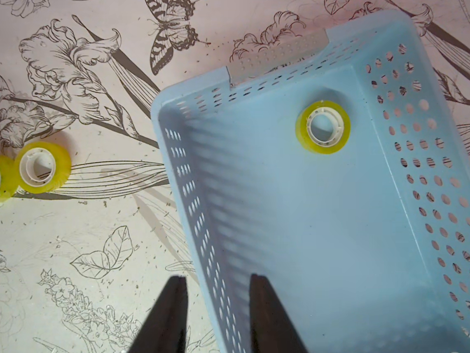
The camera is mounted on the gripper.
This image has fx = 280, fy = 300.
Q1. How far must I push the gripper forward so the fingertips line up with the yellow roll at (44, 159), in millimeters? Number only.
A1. 187

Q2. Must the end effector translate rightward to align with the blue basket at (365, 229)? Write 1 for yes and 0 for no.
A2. 1

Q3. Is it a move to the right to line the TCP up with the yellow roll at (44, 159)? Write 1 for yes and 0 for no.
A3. 0

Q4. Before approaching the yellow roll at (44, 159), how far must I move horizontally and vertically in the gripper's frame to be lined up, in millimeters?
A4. 184 to the left and 63 down

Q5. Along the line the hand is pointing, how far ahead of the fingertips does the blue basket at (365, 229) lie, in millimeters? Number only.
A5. 150

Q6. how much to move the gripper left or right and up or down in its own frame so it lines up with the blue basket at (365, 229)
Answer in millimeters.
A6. 148 to the right and 116 down

